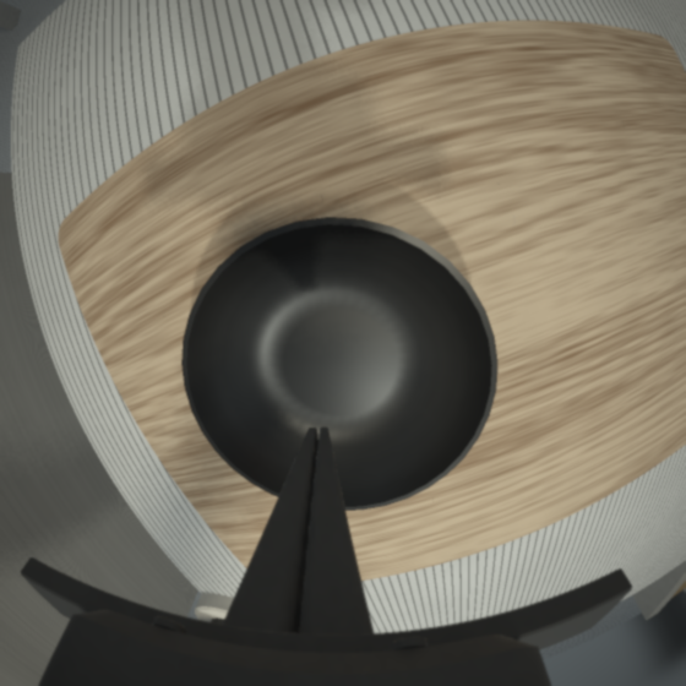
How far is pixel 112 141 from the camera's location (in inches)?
5.72

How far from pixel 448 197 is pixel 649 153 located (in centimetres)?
16.0

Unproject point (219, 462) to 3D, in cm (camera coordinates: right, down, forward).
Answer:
(-8.5, 8.2, 20.6)

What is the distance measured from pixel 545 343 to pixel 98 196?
29.1cm

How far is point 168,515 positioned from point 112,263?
0.21 metres

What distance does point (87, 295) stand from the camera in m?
0.17

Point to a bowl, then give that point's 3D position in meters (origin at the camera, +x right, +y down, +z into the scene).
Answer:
(341, 358), at (-0.001, 0.008, 0.173)

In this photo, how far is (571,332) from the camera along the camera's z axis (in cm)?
16.3

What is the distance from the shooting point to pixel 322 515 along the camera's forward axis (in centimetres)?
6.5

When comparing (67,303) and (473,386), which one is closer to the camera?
(473,386)

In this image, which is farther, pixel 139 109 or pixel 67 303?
pixel 67 303

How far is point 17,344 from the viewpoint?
1.097 ft

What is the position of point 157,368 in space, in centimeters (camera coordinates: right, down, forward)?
(-11.9, 1.6, 18.7)

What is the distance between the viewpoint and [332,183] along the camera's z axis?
0.15m

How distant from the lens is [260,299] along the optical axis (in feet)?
0.51

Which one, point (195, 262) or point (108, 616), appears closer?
point (108, 616)

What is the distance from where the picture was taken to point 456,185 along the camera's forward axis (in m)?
0.14

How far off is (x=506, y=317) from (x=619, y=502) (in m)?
0.24
